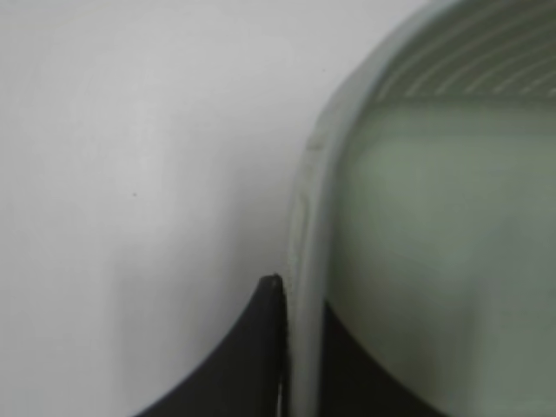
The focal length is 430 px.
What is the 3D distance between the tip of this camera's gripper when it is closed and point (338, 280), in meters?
0.068

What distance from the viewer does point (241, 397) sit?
66mm

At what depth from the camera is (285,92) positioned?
0.188m

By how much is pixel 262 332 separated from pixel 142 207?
0.113 metres

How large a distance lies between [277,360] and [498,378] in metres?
0.154

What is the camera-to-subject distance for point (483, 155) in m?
0.185

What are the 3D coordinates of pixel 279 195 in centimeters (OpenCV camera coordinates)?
(0.1, 0.0, 19.4)

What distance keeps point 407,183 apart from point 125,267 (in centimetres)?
12.7

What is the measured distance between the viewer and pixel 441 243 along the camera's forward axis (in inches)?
7.35

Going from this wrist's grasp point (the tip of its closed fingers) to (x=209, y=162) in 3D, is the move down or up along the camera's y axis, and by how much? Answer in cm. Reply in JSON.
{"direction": "up", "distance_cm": 4.5}

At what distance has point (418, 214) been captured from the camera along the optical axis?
0.605 feet

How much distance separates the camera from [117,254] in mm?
185

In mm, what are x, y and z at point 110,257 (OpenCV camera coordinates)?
(-72, 27, 184)

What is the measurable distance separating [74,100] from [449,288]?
0.177 metres

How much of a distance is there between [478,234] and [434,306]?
3.7 centimetres

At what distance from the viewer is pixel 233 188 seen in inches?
7.47

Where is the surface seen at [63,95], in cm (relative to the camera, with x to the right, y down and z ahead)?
(-8.6, -4.0, 17.2)

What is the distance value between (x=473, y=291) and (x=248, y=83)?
0.135 metres

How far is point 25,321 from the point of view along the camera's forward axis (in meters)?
0.182

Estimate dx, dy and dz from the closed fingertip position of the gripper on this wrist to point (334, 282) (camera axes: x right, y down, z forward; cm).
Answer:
(2.2, 0.6, 6.3)

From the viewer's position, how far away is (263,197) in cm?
19.3

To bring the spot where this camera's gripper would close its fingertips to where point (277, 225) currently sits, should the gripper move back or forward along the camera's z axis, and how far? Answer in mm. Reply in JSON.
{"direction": "forward", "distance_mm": 75}
